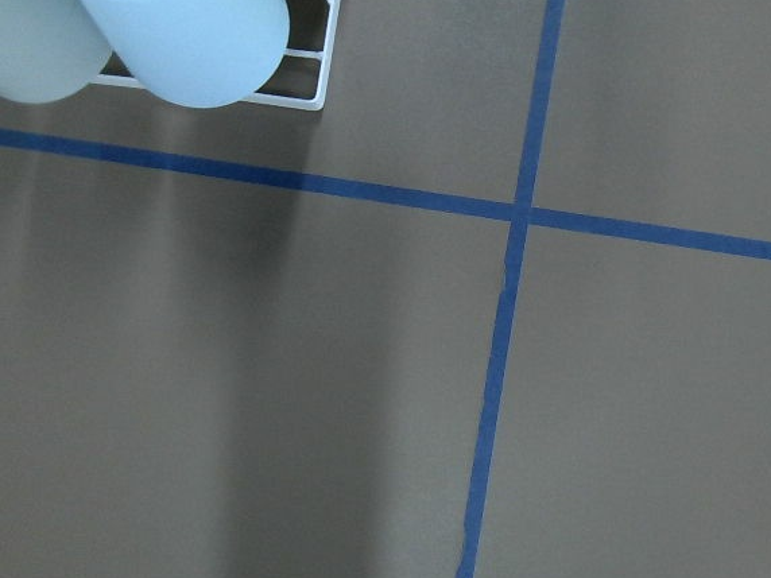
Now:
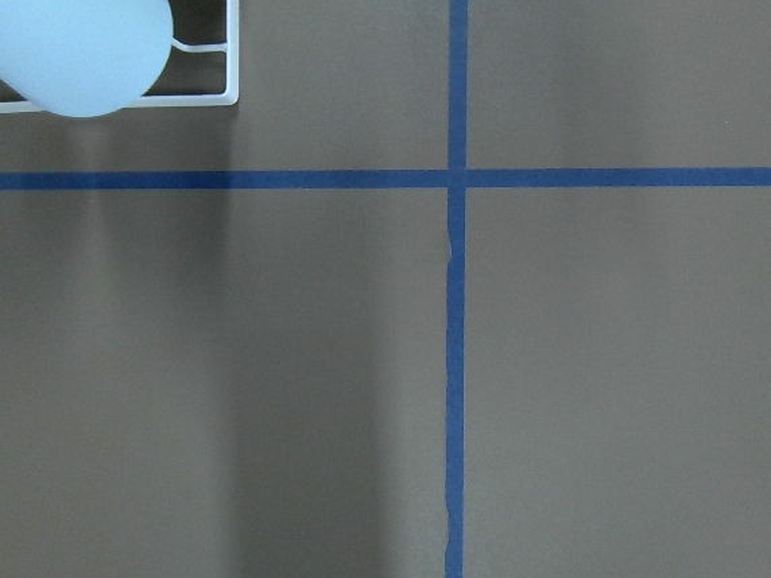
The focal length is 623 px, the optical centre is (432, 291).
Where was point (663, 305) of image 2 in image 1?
[699, 363]
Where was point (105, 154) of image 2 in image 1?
[185, 138]
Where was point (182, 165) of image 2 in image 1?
[259, 160]
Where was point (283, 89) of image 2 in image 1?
[367, 103]
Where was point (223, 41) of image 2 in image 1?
[320, 49]
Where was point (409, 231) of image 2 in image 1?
[467, 256]
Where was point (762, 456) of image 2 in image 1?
out of view
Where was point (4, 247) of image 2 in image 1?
[72, 212]
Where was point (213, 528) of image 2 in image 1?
[234, 515]
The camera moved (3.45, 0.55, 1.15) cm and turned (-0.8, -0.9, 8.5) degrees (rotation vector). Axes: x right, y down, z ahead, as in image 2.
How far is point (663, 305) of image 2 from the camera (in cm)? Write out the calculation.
Match in image 1: (699, 363)
Lens distortion: small
Corrected for the turn = (699, 363) rotated by (0.8, 0.9, -8.5) degrees = (717, 314)
Disparity in x = 717 - 663 = 54 px
Pixels from centre = 717 - 432 = 285 px
Depth = (focal length * move right - pixels from centre * move ahead) / disparity = (623 * 3.45 - 285 * 1.15) / 54 = (2149.35 - 327.75) / 54 = 1821.6 / 54 = 33.7 cm
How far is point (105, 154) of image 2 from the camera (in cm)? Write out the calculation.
Match in image 1: (185, 138)
Lens distortion: small
Corrected for the turn = (185, 138) rotated by (0.8, 0.9, -8.5) degrees = (175, 167)
Disparity in x = 175 - 105 = 70 px
Pixels from centre = 175 - 432 = -257 px
Depth = (focal length * move right - pixels from centre * move ahead) / disparity = (623 * 3.45 - (-257) * 1.15) / 70 = (2149.35 - (-295.55)) / 70 = 2444.9 / 70 = 34.9 cm
